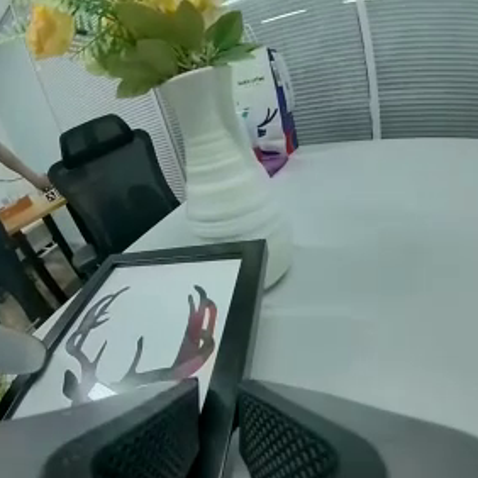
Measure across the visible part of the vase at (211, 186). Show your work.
Real span ≈ 6.8 cm
Edge pixels: (184, 196), (262, 168)
Apparent span = √((262 − 184)² + (196 − 168)²) = 83 px
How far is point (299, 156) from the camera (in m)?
0.590
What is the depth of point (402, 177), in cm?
36.2
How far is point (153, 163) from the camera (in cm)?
115.9
